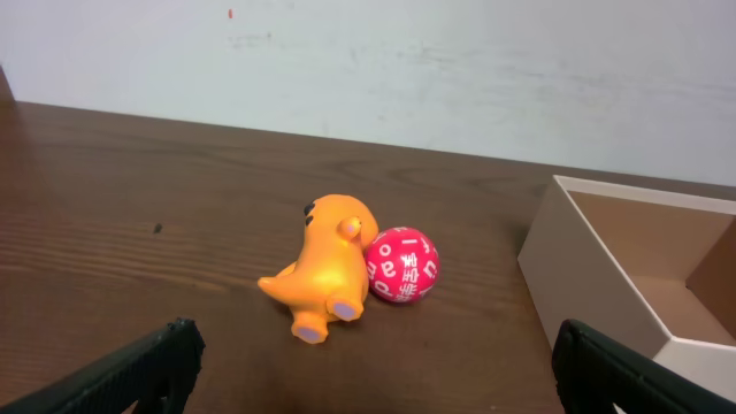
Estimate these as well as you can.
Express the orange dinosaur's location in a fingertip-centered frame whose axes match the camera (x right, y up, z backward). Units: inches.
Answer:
(-1.3, -0.7, -6.2)
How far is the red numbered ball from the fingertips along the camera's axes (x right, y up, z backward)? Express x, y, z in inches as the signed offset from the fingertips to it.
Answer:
(1.0, -0.2, -7.7)
